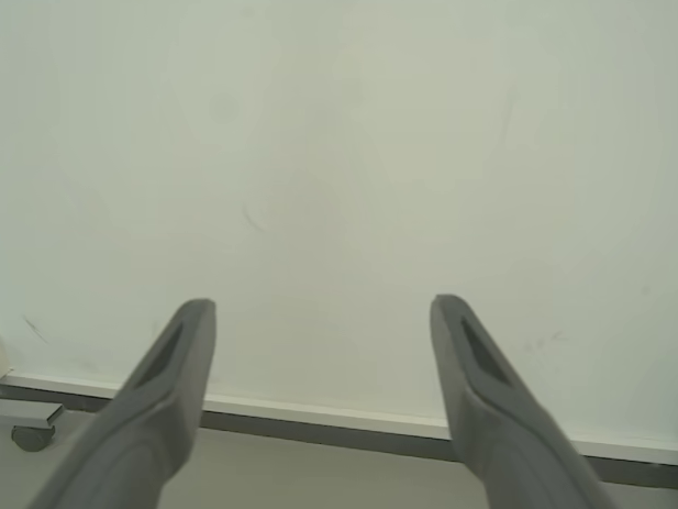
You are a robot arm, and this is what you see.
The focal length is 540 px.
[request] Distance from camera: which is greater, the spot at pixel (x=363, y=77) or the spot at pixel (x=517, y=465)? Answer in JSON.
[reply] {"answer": "spot at pixel (x=363, y=77)"}
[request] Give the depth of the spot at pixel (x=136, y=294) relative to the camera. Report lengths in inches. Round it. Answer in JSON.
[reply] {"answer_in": 31}
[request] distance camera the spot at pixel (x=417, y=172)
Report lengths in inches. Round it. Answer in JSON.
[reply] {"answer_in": 23}
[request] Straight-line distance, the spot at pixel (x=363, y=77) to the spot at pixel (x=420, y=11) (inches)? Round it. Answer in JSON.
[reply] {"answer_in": 3}
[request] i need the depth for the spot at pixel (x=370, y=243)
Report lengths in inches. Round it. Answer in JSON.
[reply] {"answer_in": 25}
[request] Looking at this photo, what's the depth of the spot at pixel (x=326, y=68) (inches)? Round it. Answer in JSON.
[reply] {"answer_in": 23}
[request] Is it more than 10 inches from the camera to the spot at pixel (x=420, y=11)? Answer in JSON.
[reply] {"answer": true}
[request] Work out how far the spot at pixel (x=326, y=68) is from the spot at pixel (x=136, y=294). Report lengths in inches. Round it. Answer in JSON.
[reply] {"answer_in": 17}
